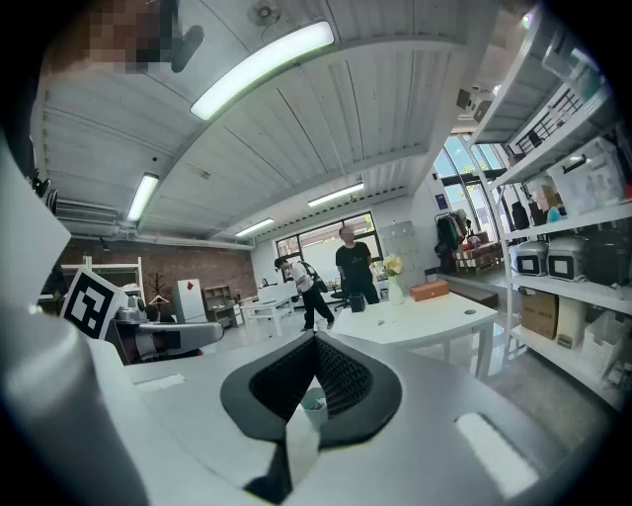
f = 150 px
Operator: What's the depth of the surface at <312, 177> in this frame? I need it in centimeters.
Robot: The depth is 266.4 cm.
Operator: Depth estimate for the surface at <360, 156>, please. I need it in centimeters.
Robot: 227.1 cm or so.
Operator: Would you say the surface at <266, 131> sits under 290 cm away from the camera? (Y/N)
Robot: Y
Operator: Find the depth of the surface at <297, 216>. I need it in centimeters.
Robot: Its depth is about 446.9 cm.
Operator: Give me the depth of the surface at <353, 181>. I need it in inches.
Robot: The camera is 122.6 in from the surface at <353, 181>.
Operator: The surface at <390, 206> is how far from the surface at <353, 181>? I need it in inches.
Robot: Just about 63.2 in.
